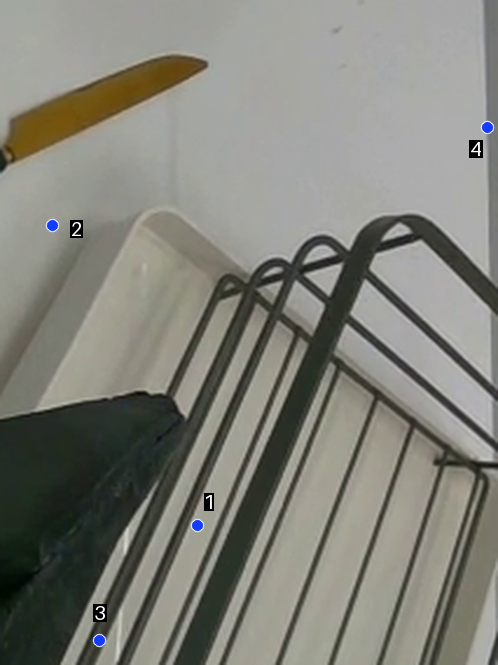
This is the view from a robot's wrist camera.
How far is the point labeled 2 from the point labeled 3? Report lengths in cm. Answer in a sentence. That's roughly 15.5 centimetres.
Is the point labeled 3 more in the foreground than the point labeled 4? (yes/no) yes
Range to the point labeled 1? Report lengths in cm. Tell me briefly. Roughly 38.0 centimetres from the viewpoint.
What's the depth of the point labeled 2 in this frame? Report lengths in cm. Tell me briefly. Close to 35.9 centimetres.
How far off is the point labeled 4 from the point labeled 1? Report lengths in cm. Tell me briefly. Estimated: 33.2 centimetres.
